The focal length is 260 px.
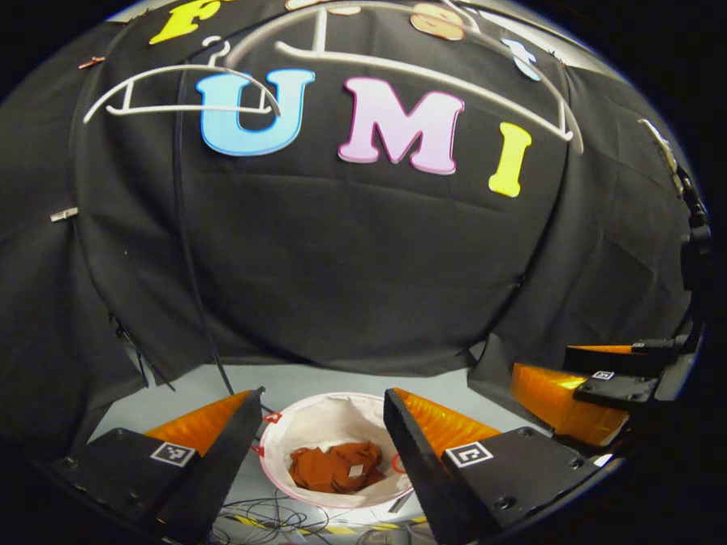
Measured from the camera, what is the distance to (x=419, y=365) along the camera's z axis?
3.481 ft

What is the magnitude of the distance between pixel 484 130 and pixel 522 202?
1.050ft

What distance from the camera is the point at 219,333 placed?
852 mm

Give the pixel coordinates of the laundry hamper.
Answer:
[324,414]

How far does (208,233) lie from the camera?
2.091 ft

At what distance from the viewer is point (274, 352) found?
0.967 meters

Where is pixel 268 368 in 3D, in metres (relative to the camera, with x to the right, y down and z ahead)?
(-0.399, 0.479, 1.001)

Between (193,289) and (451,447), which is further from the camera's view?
(193,289)

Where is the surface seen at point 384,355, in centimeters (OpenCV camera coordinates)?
(9.3, 38.4, 101.1)

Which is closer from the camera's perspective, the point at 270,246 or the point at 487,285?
the point at 270,246

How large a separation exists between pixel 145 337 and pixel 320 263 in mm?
861

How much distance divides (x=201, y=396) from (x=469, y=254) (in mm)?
1306

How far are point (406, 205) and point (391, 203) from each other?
0.150 ft

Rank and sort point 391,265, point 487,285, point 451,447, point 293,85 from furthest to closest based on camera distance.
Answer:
point 487,285 → point 391,265 → point 293,85 → point 451,447

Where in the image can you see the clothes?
[336, 477]

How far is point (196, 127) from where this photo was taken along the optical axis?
0.489m

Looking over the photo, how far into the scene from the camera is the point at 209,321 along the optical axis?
808 millimetres

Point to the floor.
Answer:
[324,379]

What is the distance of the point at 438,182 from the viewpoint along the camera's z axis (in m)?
0.693

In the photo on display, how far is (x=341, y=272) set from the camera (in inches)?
30.58
